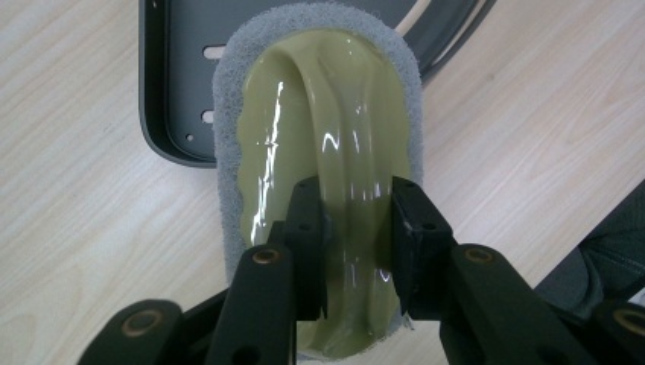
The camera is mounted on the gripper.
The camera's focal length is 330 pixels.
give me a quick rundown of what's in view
A gripper with black fingers is over a scrubber with a glossy olive-green plastic handle and a grey sponge base. Behind it is a dark grey tray or rack with slots, on a light wood-grain surface. Some dark fabric shows at the right edge.
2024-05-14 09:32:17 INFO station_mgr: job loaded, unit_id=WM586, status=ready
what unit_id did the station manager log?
The logged unit_id is WM586.
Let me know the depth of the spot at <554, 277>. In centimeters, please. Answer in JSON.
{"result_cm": 36}
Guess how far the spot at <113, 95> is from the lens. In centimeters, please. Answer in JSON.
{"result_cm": 20}
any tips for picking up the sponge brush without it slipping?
Grip the raised handle ridge firmly.
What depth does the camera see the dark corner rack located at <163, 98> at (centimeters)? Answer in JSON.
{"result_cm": 20}
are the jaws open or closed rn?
Partly closed, around the green handle.
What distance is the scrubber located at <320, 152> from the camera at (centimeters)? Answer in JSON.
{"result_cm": 9}
